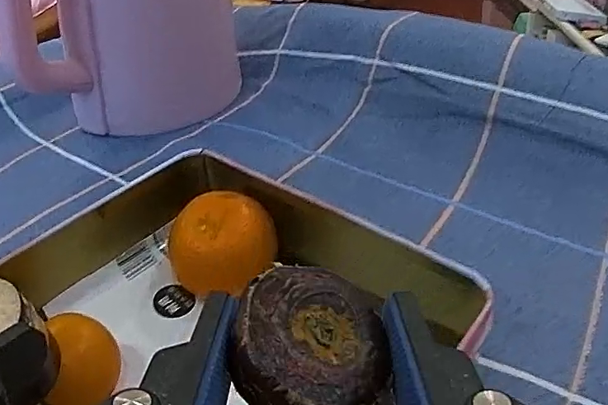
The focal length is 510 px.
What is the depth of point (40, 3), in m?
2.223
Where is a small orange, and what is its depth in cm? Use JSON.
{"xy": [224, 237], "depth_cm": 19.4}
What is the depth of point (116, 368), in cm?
16.2
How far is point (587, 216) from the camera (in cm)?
24.5
